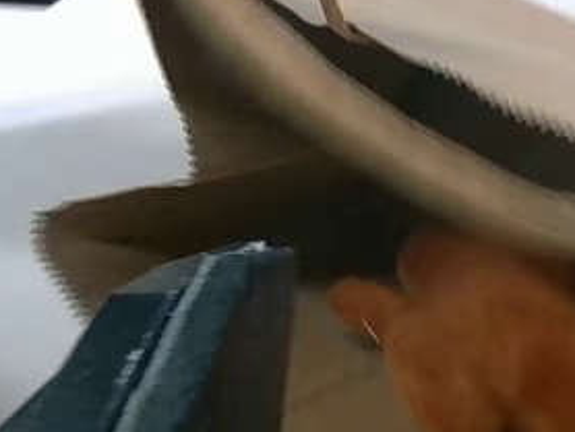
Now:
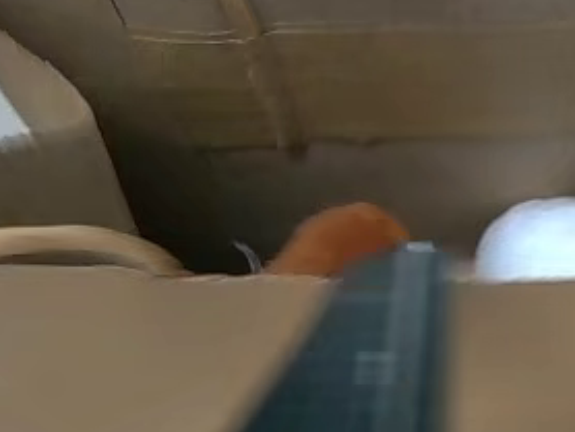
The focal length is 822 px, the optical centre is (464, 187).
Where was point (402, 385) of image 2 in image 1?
on the gripper
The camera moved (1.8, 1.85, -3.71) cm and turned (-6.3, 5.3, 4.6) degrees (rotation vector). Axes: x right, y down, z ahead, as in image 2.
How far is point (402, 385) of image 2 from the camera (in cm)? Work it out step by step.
In image 1: it moves with the camera, so can't triangulate
Depth by eye: about 6.5 cm
